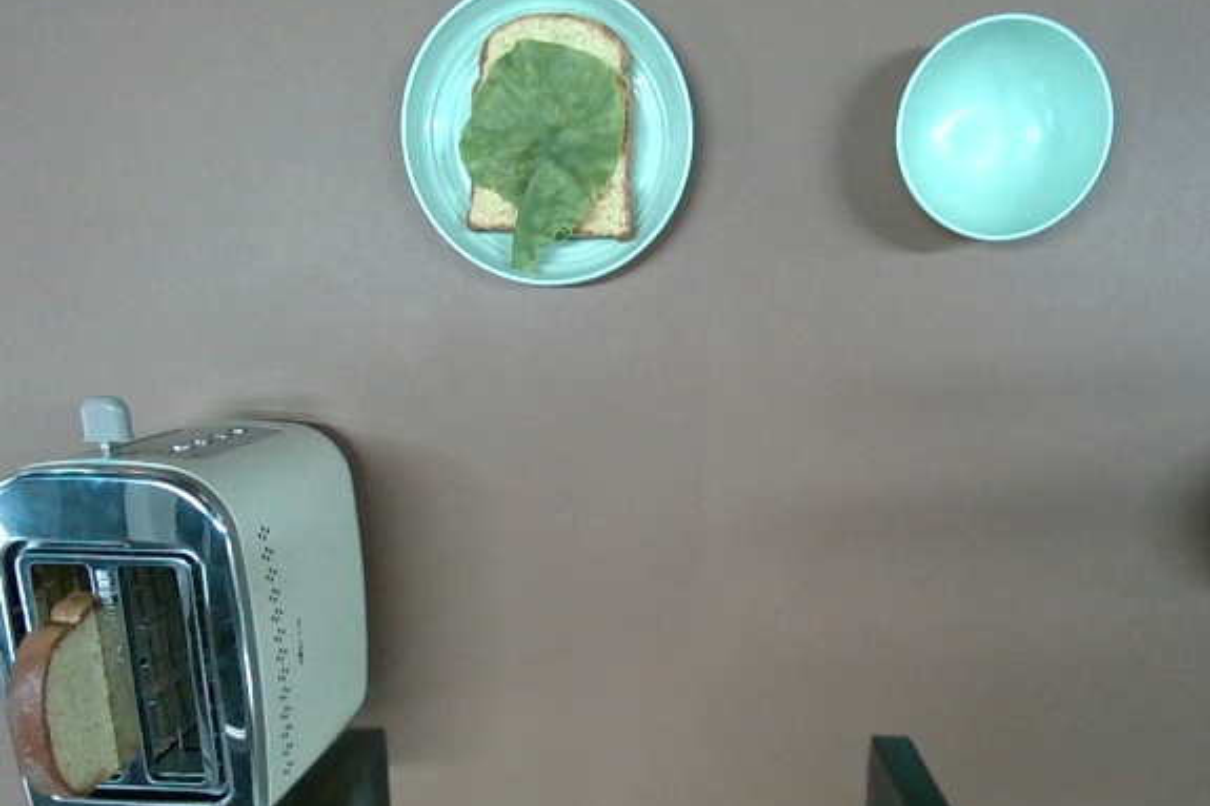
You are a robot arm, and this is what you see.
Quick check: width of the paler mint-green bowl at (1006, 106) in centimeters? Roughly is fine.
13
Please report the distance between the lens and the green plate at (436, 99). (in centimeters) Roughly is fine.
56
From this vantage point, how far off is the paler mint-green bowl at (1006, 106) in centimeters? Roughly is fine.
54
